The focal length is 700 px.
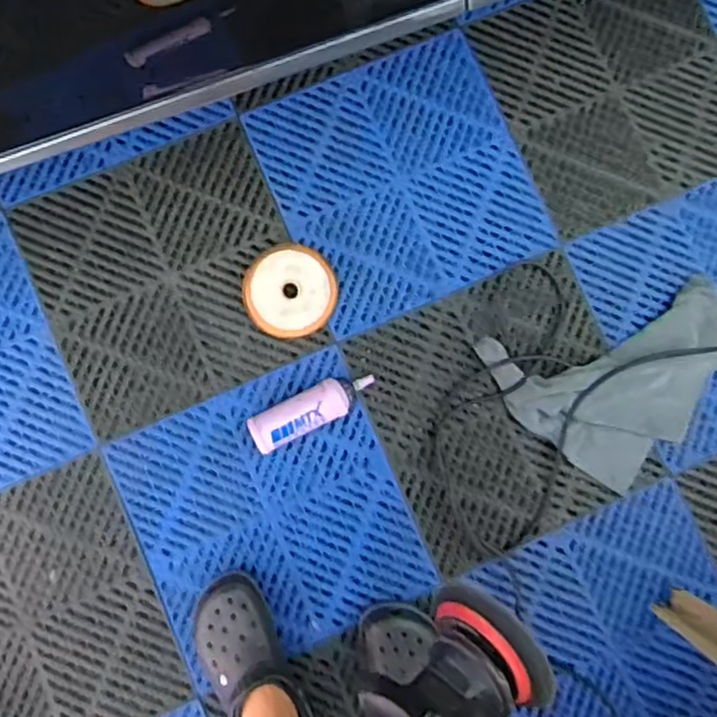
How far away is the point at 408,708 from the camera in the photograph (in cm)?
75.1

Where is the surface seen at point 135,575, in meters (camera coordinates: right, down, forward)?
(-0.338, 0.326, 1.061)

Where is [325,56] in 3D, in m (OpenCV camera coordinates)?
(-0.039, -0.352, 0.782)

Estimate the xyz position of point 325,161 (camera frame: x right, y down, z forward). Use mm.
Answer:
(-54, -322, 1107)

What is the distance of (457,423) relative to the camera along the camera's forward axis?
44.92 inches

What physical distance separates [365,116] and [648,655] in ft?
3.084

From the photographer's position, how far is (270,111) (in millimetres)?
1091

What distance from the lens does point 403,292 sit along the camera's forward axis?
1.133 meters

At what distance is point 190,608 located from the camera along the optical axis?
1068 millimetres

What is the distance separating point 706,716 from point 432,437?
0.561m

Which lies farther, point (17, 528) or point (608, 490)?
point (608, 490)

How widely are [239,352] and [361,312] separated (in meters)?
0.205

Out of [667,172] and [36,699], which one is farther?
[667,172]

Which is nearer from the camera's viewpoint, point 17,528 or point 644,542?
point 17,528

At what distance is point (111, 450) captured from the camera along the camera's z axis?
3.479 feet

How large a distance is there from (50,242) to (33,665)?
633 millimetres

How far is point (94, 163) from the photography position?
1.059 metres

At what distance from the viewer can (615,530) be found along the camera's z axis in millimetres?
1162

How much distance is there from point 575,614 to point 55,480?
821 millimetres

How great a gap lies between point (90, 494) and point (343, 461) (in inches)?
15.46

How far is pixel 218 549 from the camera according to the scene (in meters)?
1.085
